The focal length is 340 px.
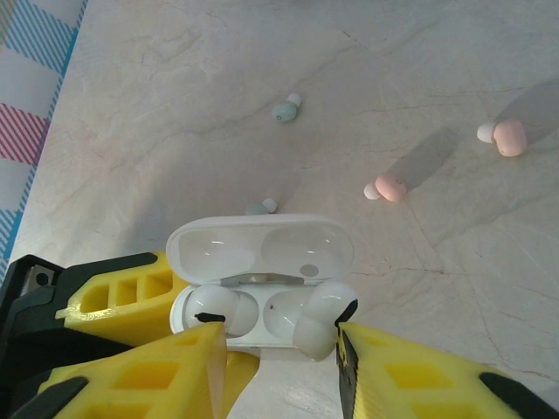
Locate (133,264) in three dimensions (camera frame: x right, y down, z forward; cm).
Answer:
(-5.5, 2.1, 13.2)

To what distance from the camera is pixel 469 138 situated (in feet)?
0.708

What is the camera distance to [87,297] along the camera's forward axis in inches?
5.00

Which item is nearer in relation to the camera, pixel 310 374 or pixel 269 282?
pixel 269 282

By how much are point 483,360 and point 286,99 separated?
23.0cm

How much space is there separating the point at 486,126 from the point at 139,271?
0.207m

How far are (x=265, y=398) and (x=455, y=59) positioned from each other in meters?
0.279

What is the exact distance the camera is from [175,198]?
0.361 m

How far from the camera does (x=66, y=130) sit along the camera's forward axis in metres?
0.531

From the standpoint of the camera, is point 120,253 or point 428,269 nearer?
point 428,269

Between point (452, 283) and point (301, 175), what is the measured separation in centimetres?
13.4

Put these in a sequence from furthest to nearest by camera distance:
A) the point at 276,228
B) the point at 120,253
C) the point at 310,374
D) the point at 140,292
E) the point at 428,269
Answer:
the point at 120,253 → the point at 310,374 → the point at 428,269 → the point at 140,292 → the point at 276,228

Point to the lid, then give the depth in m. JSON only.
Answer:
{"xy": [260, 247], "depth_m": 0.106}

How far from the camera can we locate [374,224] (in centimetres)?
24.0

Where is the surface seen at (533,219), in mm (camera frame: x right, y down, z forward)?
(144, 5, 190)

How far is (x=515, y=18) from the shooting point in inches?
8.42

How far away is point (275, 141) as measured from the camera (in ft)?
0.987

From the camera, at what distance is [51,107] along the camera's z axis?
24.47 inches
